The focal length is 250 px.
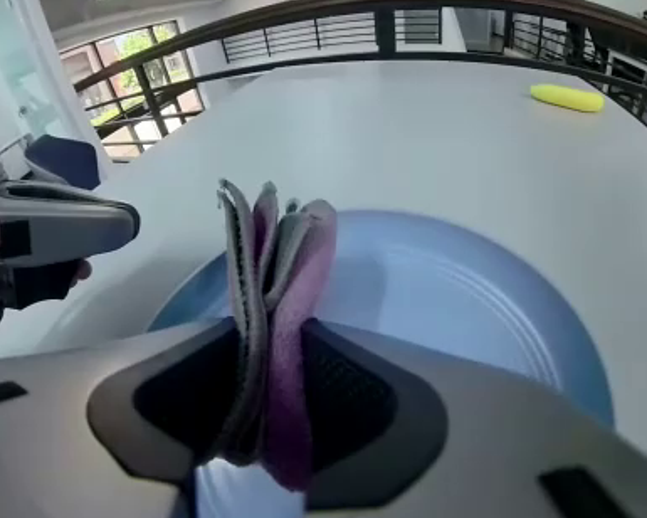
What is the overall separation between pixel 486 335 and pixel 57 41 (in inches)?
228.82

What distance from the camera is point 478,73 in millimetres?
503

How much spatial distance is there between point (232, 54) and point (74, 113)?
554.7 centimetres

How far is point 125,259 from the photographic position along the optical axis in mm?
218

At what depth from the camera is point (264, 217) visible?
0.360 ft

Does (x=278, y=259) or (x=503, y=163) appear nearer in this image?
(x=278, y=259)

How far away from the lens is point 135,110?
3.76m

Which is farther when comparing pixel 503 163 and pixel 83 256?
pixel 503 163

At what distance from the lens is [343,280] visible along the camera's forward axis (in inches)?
7.34

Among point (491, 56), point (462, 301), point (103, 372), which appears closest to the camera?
point (103, 372)

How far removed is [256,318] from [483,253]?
0.15m

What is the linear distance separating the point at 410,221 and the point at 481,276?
63 millimetres

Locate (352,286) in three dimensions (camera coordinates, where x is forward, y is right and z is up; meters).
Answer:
(0.185, 0.020, -0.020)

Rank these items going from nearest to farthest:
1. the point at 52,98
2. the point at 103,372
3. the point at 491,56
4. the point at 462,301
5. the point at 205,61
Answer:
the point at 103,372, the point at 462,301, the point at 491,56, the point at 52,98, the point at 205,61

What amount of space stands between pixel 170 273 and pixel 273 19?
981 mm

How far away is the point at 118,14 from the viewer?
90.36 inches

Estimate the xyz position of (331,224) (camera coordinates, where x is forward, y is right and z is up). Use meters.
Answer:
(0.115, 0.004, 0.015)

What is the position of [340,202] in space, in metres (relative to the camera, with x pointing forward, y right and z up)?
(0.252, 0.018, 0.055)

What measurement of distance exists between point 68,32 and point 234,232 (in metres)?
5.66

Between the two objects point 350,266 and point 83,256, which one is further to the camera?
point 350,266

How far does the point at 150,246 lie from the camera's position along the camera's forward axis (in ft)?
0.75

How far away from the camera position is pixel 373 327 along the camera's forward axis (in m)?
0.17

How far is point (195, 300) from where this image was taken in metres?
0.16
